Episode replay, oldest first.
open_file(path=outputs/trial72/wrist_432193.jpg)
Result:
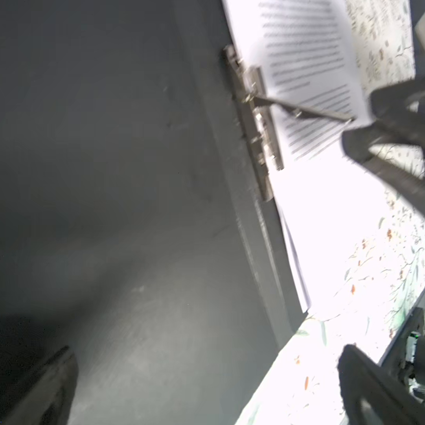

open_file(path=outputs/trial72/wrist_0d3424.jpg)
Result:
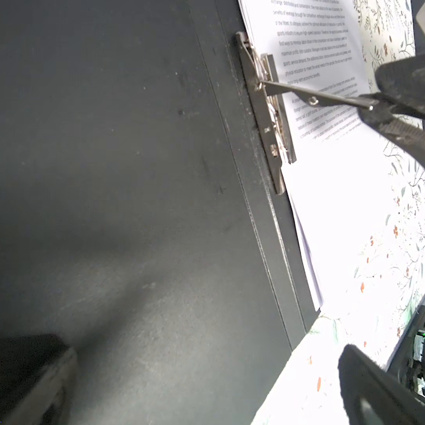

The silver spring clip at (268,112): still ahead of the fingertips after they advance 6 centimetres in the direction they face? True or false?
true

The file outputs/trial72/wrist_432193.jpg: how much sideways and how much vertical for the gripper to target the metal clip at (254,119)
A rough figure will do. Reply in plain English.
The offset is 4 centimetres to the right and 6 centimetres up.

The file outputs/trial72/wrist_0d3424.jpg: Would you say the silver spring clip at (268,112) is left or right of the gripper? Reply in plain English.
Going by the photo, right.

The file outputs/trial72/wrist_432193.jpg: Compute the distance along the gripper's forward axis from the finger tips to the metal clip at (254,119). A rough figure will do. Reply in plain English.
Around 13 centimetres forward.

